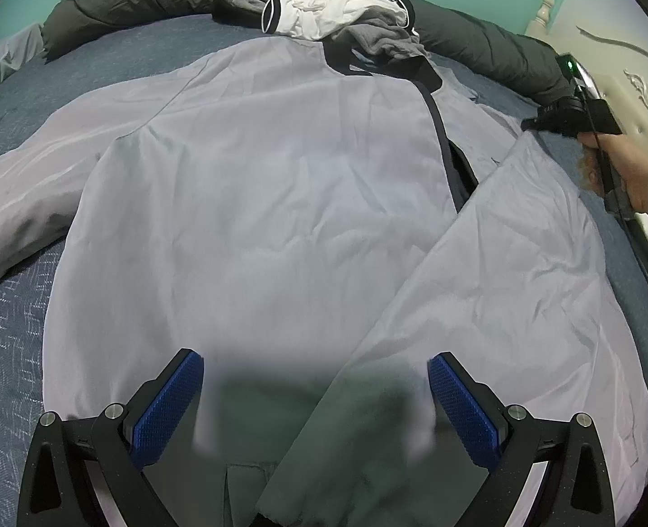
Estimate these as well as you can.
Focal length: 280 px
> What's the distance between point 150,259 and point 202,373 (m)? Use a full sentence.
The distance from point 150,259 to point 202,373 is 0.055 m.
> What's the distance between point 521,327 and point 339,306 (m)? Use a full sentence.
The distance from point 521,327 to point 339,306 is 0.114 m.
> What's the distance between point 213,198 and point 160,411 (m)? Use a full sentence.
The distance from point 213,198 to point 160,411 is 0.102 m.
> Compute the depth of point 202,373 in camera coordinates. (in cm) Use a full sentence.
From the viewpoint of this photo, point 202,373 is 9.4 cm away.
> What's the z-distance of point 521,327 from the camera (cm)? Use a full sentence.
Along the camera's viewing axis, point 521,327 is 13.3 cm out.
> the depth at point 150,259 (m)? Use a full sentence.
The distance between the lens and point 150,259 is 0.107 m.
